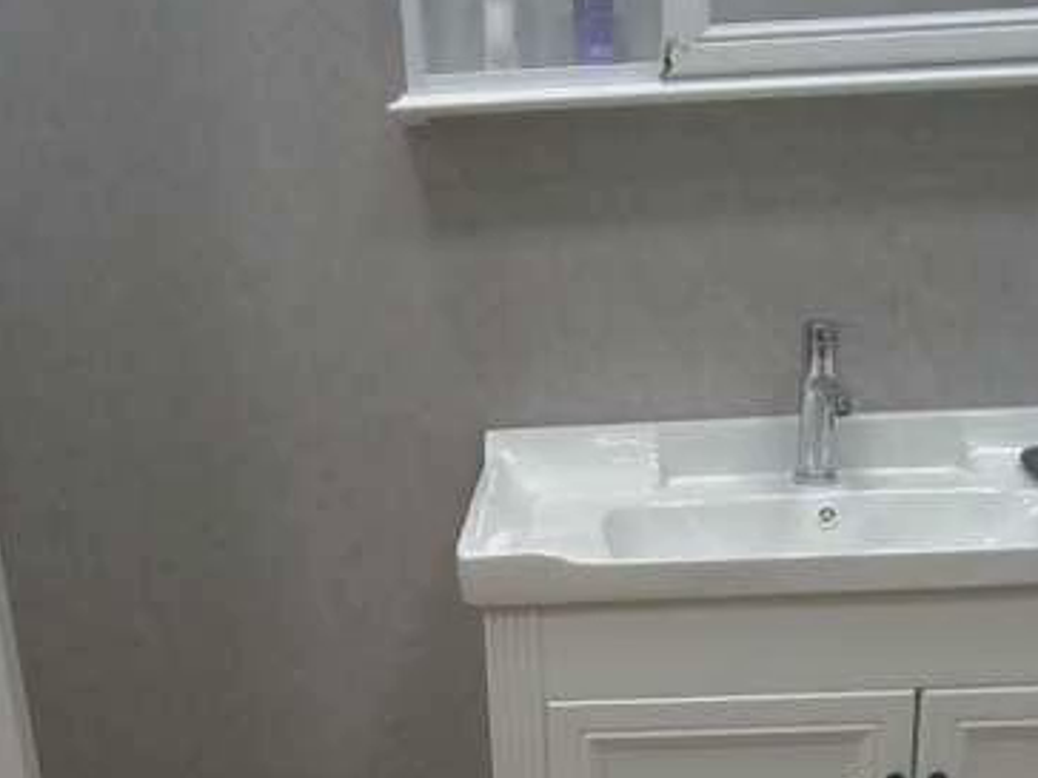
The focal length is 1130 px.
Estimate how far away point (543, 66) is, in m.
1.29
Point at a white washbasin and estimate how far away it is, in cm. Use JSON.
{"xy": [625, 511], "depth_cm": 128.5}
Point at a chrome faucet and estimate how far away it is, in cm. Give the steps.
Pixel: (822, 391)
Endpoints: (822, 484), (828, 321)
Span in the image = √((828 - 822)² + (484 - 321)²) = 163 px
Physical span ≈ 18.9 cm
Distance from the camera = focal length × physical span / span in the image = 1130 × 18.9 / 163 = 131.0 cm
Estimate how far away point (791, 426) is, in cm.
136.8
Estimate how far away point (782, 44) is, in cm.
116.4
